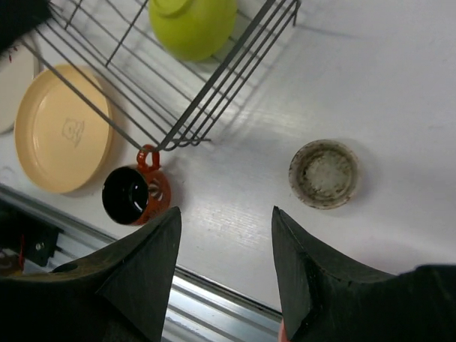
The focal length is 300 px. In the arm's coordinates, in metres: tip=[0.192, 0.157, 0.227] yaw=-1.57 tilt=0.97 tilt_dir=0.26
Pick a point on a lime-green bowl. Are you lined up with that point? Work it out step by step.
Lime-green bowl: pixel (193, 28)
Where the gripper would land if lowered vertically: (297, 203)
Error right in the image: about -0.100 m
Error up in the image: about 0.196 m
Image right, in the arm's axes = (cos(yaw), sin(yaw)) = (cos(-1.57), sin(-1.57)) = (0.001, -1.000)
Image up, in the arm's axes = (-sin(yaw), cos(yaw)) = (1.000, 0.001)
Move = error right * image right + error up * image up = -0.100 * (0.001, -1.000) + 0.196 * (1.000, 0.001) = (0.196, 0.100) m
Target = tip + move = (0.192, 0.157) + (0.196, 0.100) = (0.388, 0.257) m
Length of the move = sqrt(0.196^2 + 0.100^2) = 0.220 m
Lined up (within 0.02 m)? 0.220 >= 0.02, so no
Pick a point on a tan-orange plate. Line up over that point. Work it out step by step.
Tan-orange plate: pixel (61, 138)
Where the gripper would land if lowered vertically: (297, 203)
Error right in the image: about -0.375 m
Error up in the image: about 0.101 m
Image right, in the arm's axes = (cos(yaw), sin(yaw)) = (cos(-1.57), sin(-1.57)) = (0.001, -1.000)
Image up, in the arm's axes = (-sin(yaw), cos(yaw)) = (1.000, 0.001)
Move = error right * image right + error up * image up = -0.375 * (0.001, -1.000) + 0.101 * (1.000, 0.001) = (0.101, 0.375) m
Target = tip + move = (0.192, 0.157) + (0.101, 0.375) = (0.293, 0.532) m
Length of the move = sqrt(0.101^2 + 0.375^2) = 0.388 m
Lined up before the move (within 0.02 m)? 0.388 >= 0.02, so no
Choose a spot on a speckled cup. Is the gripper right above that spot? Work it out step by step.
Speckled cup: pixel (325, 166)
Where the gripper would land if lowered vertically: (297, 203)
Error right in the image: about 0.033 m
Error up in the image: about 0.042 m
Image right, in the arm's axes = (cos(yaw), sin(yaw)) = (cos(-1.57), sin(-1.57)) = (0.001, -1.000)
Image up, in the arm's axes = (-sin(yaw), cos(yaw)) = (1.000, 0.001)
Move = error right * image right + error up * image up = 0.033 * (0.001, -1.000) + 0.042 * (1.000, 0.001) = (0.042, -0.033) m
Target = tip + move = (0.192, 0.157) + (0.042, -0.033) = (0.234, 0.124) m
Length of the move = sqrt(0.042^2 + (-0.033)^2) = 0.053 m
Lined up (within 0.02 m)? 0.053 >= 0.02, so no
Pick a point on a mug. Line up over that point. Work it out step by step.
Mug: pixel (136, 190)
Where the gripper would land if lowered vertically: (297, 203)
Error right in the image: about -0.207 m
Error up in the image: about 0.015 m
Image right, in the arm's axes = (cos(yaw), sin(yaw)) = (cos(-1.57), sin(-1.57)) = (0.001, -1.000)
Image up, in the arm's axes = (-sin(yaw), cos(yaw)) = (1.000, 0.001)
Move = error right * image right + error up * image up = -0.207 * (0.001, -1.000) + 0.015 * (1.000, 0.001) = (0.015, 0.207) m
Target = tip + move = (0.192, 0.157) + (0.015, 0.207) = (0.207, 0.364) m
Length of the move = sqrt(0.015^2 + 0.207^2) = 0.208 m
Lined up before the move (within 0.02 m)? 0.208 >= 0.02, so no
